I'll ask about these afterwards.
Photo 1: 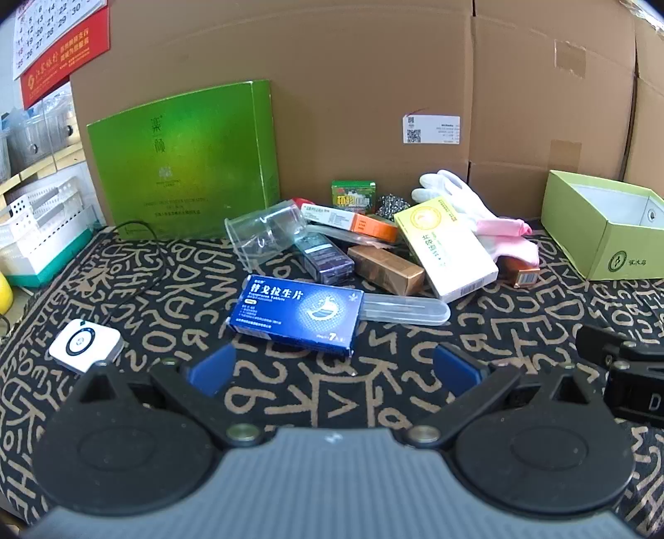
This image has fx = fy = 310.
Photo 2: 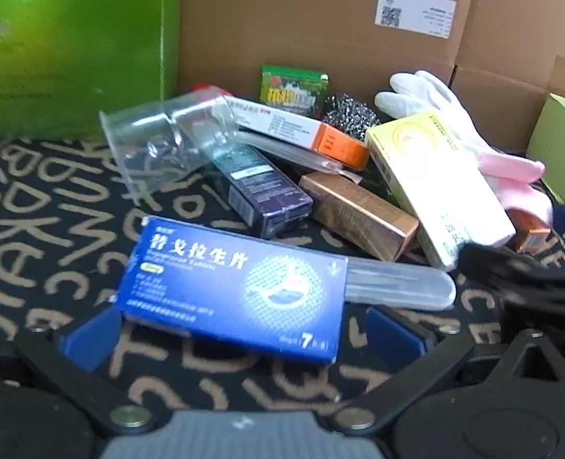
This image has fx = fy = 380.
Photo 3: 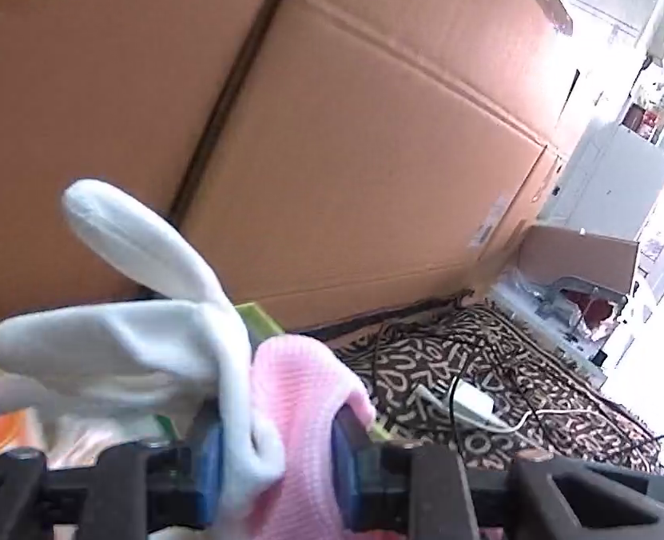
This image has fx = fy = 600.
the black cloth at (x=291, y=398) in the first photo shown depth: 0.21 m.
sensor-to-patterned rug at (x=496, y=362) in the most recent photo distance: 0.88 m.
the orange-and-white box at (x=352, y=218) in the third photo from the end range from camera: 0.32 m.
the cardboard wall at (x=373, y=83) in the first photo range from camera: 0.34 m.
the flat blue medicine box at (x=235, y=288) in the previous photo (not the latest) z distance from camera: 0.18 m.
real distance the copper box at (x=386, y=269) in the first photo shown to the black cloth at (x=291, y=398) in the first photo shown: 0.15 m.
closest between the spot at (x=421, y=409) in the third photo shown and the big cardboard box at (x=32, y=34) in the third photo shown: The big cardboard box at (x=32, y=34) in the third photo shown.
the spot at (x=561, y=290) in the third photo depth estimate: 1.25 m.
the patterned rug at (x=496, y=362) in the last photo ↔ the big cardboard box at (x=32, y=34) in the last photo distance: 0.81 m.
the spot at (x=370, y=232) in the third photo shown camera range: 0.58 m.
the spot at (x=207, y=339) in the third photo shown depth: 0.14 m.
